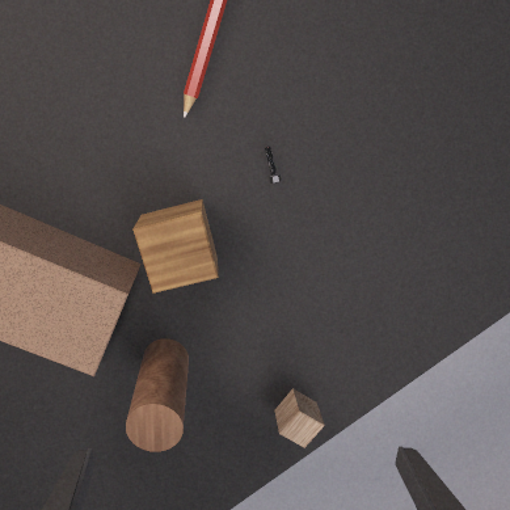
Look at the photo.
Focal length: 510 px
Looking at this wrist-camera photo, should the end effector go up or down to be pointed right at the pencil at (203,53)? up
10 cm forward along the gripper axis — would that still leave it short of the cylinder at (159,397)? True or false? true
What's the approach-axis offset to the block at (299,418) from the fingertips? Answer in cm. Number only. 20.2
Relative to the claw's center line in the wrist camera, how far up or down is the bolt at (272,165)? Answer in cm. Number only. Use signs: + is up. 2.5
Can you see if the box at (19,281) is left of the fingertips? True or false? true
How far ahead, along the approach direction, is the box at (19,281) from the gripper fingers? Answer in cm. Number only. 18.2
